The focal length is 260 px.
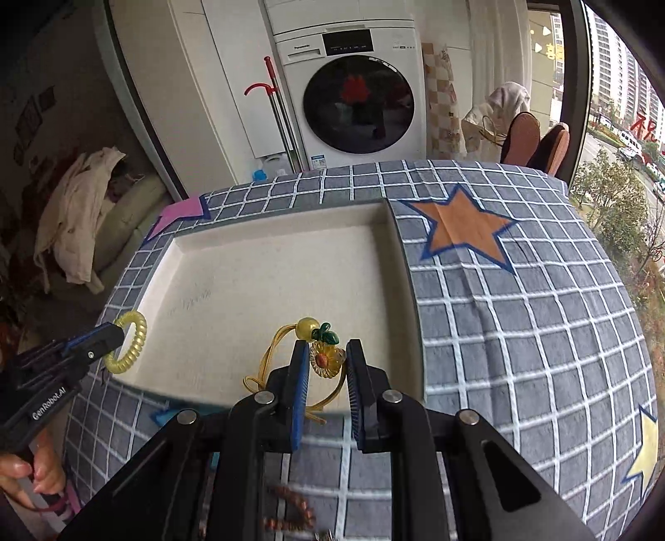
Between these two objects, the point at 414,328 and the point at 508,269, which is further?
the point at 508,269

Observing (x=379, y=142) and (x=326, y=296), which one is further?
(x=379, y=142)

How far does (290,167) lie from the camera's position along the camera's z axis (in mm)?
1231

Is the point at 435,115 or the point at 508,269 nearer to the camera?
the point at 508,269

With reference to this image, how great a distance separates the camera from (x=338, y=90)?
0.87 m

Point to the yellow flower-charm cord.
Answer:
(326,360)

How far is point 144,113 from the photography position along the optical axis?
66.4 centimetres

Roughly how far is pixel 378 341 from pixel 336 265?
93mm

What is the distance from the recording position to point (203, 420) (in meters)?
0.06

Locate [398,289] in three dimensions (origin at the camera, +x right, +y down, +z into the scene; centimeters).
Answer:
(6.5, 0.4, 22.2)

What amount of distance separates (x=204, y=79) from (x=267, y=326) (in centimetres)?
100.7

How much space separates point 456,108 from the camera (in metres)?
0.91

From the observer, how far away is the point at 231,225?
0.30 m

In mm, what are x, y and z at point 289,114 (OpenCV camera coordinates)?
(-159, -751, 943)

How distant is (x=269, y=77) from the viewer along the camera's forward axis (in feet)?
2.33

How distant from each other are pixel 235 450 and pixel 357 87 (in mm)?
1210

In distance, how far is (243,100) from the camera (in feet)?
3.06

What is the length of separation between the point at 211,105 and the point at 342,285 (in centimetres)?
95.8
